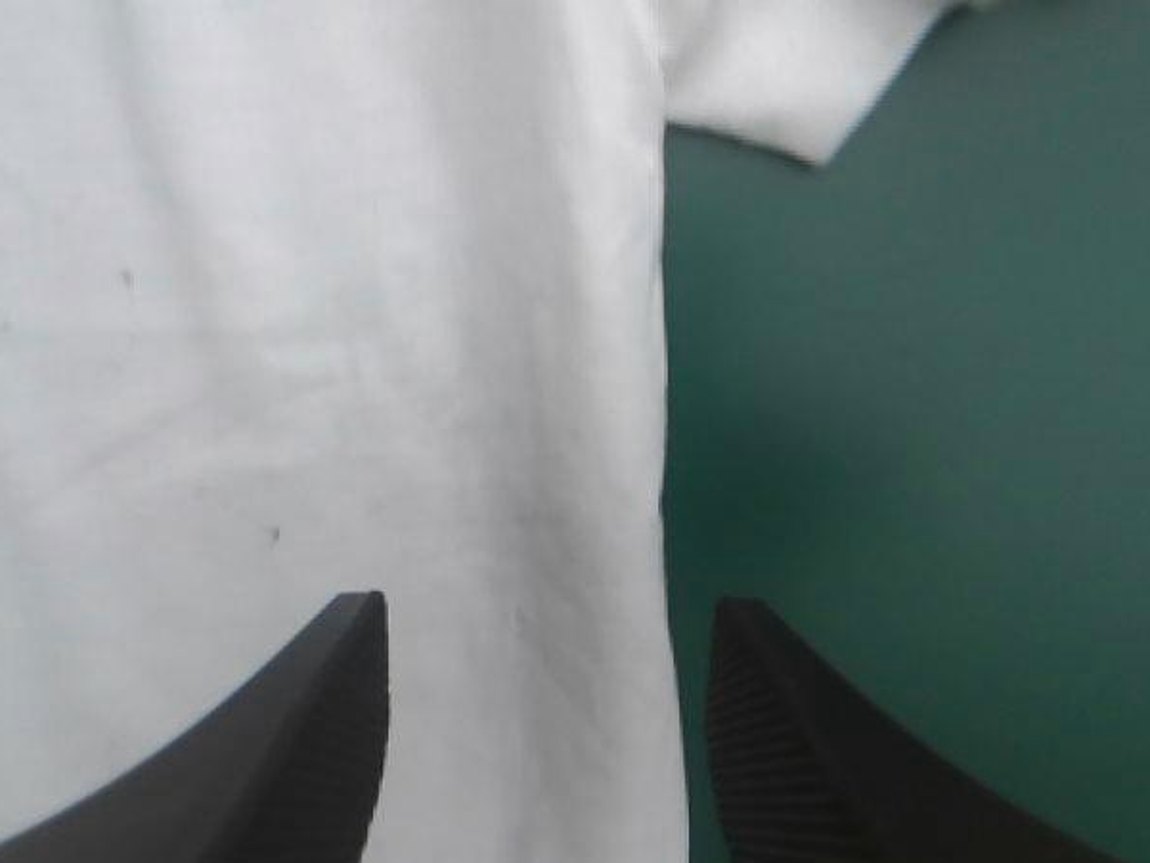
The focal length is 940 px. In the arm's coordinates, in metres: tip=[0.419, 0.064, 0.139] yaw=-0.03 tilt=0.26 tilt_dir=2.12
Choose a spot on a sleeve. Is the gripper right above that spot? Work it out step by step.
Sleeve: at (779, 75)
Spot straight below the gripper: (585, 550)
Error right in the picture: about 0.030 m
Error up in the picture: about 0.083 m
Picture right, in the arm's axes = (cos(yaw), sin(yaw)) = (cos(-0.03), sin(-0.03)) = (1.000, -0.030)
Picture up, in the arm's axes = (-sin(yaw), cos(yaw)) = (0.030, 1.000)
Move = error right * picture right + error up * picture up = 0.030 * (1.000, -0.030) + 0.083 * (0.030, 1.000) = (0.032, 0.082) m
Goal = tip + move = (0.419, 0.064) + (0.032, 0.082) = (0.451, 0.146) m
Length of the move = sqrt(0.032^2 + 0.082^2) = 0.088 m
Lined up (within 0.02 m)? 0.088 >= 0.02, so no
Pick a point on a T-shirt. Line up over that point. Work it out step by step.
T-shirt: at (295, 282)
Spot straight below the gripper: (585, 550)
Error right in the picture: about -0.054 m
Error up in the picture: about 0.047 m
Picture right, in the arm's axes = (cos(yaw), sin(yaw)) = (cos(-0.03), sin(-0.03)) = (1.000, -0.030)
Picture up, in the arm's axes = (-sin(yaw), cos(yaw)) = (0.030, 1.000)
Move = error right * picture right + error up * picture up = -0.054 * (1.000, -0.030) + 0.047 * (0.030, 1.000) = (-0.053, 0.049) m
Goal = tip + move = (0.419, 0.064) + (-0.053, 0.049) = (0.366, 0.113) m
Length of the move = sqrt((-0.053)^2 + 0.049^2) = 0.072 m
Lined up already (within 0.02 m)? 0.072 >= 0.02, so no
